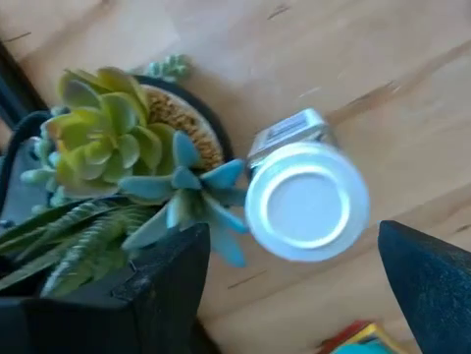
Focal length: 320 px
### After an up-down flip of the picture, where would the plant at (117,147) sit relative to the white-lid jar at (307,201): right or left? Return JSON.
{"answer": "left"}

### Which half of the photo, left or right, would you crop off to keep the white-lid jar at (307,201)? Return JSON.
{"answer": "left"}

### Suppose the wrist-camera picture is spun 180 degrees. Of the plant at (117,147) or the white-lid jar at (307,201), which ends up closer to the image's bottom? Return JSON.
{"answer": "the plant"}

